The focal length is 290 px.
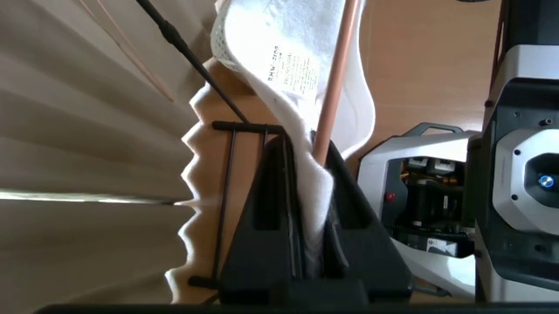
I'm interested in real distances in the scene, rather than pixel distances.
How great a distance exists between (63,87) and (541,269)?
1.015 meters

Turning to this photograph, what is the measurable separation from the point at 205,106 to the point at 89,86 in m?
0.710

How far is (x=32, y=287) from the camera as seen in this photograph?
67.7 cm

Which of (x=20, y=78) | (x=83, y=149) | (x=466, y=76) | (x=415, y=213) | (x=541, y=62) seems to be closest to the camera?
(x=541, y=62)

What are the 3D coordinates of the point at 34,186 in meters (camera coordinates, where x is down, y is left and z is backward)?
(0.067, 0.568, -0.664)

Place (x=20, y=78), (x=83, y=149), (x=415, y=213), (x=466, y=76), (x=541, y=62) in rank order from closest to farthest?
(x=541, y=62) → (x=20, y=78) → (x=83, y=149) → (x=415, y=213) → (x=466, y=76)

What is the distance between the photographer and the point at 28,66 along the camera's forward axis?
2.085ft

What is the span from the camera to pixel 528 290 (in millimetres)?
343

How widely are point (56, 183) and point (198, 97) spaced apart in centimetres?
86.6

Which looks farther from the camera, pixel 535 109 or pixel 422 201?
pixel 422 201

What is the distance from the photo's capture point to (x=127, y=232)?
1.005 metres

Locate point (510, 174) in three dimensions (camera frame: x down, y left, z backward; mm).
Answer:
(24, -320, -385)

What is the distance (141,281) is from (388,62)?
57.74 inches

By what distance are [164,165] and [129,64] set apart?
0.478 metres

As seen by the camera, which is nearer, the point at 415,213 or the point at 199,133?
the point at 415,213

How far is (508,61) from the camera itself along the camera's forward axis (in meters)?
0.410

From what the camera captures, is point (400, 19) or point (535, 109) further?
point (400, 19)

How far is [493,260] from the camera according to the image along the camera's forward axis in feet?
1.216

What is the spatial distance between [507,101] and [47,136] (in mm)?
959

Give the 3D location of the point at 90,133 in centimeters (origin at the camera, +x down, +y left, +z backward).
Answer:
(-7.3, 54.9, -83.5)

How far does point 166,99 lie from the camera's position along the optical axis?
117.1 centimetres

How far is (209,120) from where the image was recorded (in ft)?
4.882

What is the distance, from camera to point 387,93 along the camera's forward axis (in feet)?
4.469
